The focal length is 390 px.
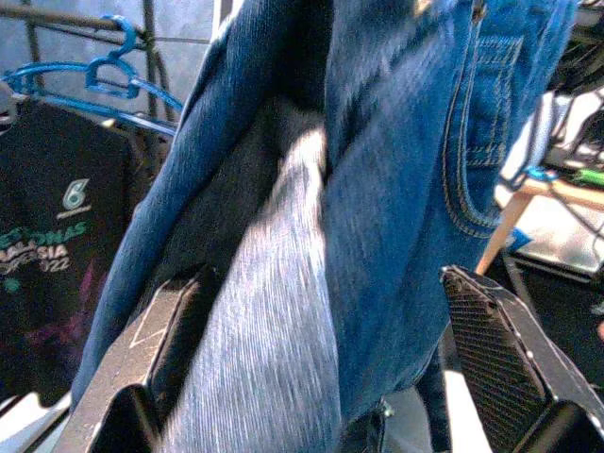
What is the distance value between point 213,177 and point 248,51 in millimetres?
38

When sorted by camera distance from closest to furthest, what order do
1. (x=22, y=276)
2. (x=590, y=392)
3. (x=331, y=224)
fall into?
(x=590, y=392) < (x=331, y=224) < (x=22, y=276)

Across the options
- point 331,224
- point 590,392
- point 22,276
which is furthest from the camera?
point 22,276

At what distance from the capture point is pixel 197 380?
0.073 metres

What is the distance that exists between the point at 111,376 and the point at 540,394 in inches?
3.06

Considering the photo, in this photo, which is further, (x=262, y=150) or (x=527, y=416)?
(x=262, y=150)

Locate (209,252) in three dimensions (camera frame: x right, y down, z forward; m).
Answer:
(-0.026, 0.008, 0.107)

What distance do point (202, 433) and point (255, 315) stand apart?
23mm

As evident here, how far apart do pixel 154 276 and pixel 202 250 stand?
15mm

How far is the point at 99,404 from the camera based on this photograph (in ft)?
0.208

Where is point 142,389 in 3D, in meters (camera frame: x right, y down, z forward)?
(-0.027, 0.028, 0.065)

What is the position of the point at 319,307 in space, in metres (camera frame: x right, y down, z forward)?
(0.004, 0.017, 0.079)

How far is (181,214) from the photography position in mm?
111

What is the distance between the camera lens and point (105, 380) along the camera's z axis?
0.068 m

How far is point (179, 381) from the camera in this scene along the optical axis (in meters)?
0.075

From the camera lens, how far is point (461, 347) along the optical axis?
0.325 ft

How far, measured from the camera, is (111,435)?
64 mm

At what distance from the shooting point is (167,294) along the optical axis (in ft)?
0.287

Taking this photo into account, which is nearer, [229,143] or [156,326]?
[156,326]

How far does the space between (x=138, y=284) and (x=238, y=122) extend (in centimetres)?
5.5

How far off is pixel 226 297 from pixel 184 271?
0.070ft

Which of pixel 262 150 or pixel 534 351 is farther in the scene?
pixel 262 150

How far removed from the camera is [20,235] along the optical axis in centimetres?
52.6
